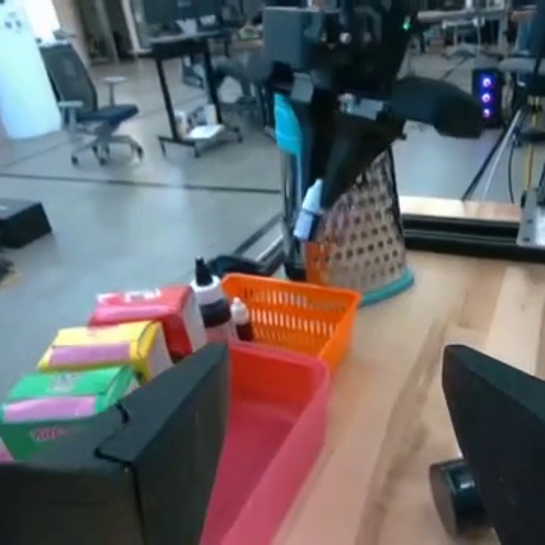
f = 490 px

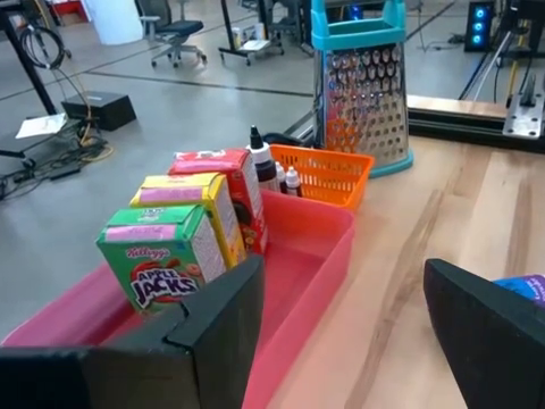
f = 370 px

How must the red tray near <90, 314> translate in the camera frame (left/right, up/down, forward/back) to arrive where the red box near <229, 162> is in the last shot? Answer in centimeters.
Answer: 13 cm to the right, 14 cm up, 1 cm forward
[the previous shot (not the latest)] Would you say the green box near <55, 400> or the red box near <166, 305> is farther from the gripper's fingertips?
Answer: The red box
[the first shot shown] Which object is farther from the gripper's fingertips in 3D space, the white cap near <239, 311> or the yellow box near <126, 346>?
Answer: The white cap
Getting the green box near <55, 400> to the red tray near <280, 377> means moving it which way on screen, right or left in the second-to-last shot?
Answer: Right
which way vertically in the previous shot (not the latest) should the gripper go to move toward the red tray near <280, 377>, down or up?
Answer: Down
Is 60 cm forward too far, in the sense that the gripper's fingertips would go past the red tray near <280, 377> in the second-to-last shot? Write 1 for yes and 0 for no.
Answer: 1
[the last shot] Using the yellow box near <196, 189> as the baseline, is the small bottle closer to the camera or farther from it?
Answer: Farther
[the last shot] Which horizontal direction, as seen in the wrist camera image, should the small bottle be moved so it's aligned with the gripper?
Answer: Right
